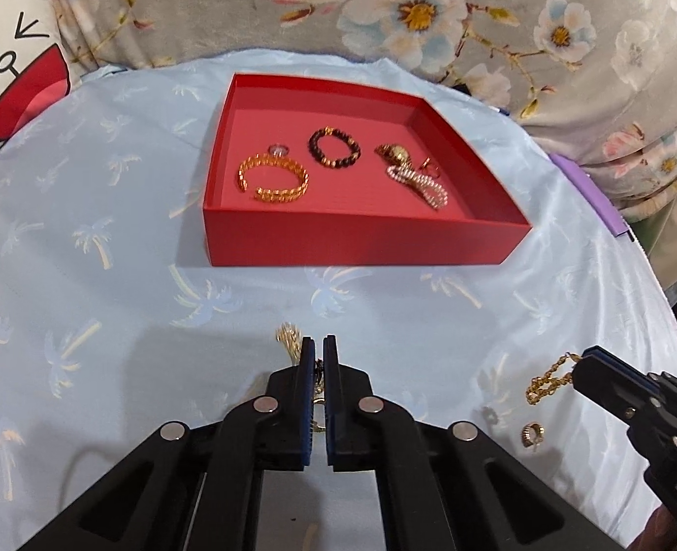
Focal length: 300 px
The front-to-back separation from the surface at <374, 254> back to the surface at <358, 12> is 0.152 m.
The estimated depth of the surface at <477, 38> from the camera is 0.383 m.
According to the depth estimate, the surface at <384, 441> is 0.066 m from the camera.
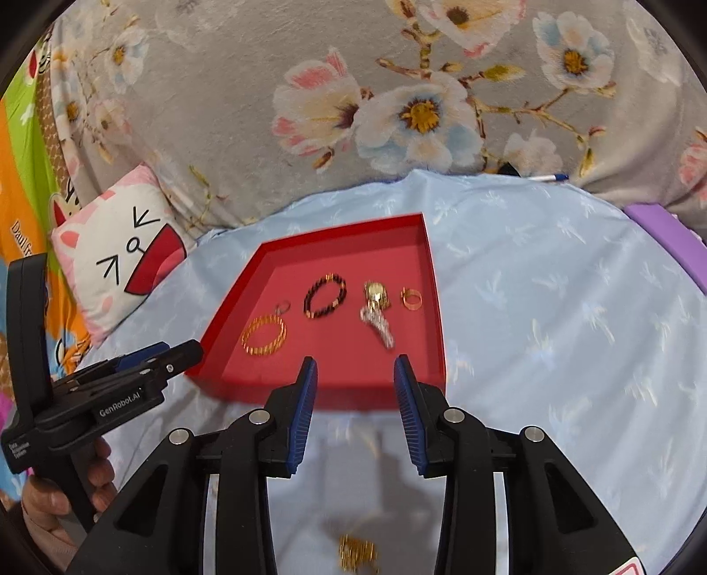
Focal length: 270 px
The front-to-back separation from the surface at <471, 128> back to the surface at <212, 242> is 0.182 m.
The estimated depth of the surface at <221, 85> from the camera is 0.337 m.
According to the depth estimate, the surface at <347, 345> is 0.272 m from the camera.
